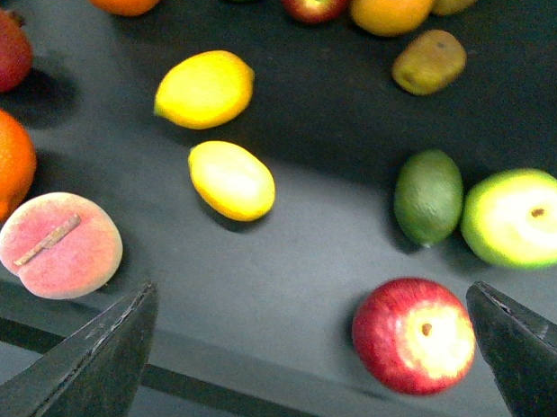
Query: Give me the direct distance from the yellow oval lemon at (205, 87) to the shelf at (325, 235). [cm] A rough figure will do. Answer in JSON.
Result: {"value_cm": 17}
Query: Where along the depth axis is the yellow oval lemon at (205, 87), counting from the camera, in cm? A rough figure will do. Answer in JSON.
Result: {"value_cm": 31}
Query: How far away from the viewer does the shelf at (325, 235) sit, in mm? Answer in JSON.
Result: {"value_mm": 325}
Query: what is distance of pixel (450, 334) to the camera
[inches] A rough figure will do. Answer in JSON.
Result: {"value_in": 9}
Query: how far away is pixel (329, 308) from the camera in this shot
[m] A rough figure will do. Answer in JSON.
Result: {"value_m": 0.30}
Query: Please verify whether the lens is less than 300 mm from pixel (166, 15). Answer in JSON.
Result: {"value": false}
